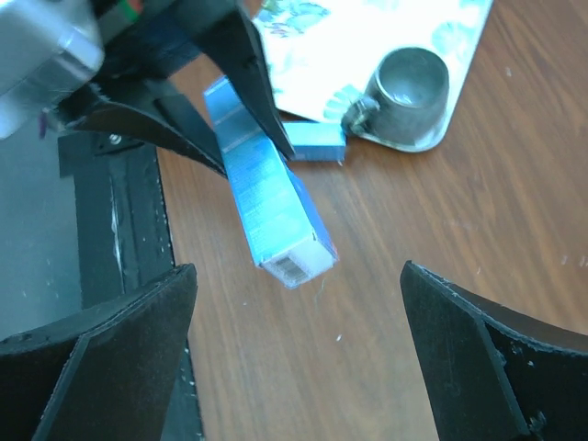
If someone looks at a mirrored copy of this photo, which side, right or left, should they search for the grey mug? left
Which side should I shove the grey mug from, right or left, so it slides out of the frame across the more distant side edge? right
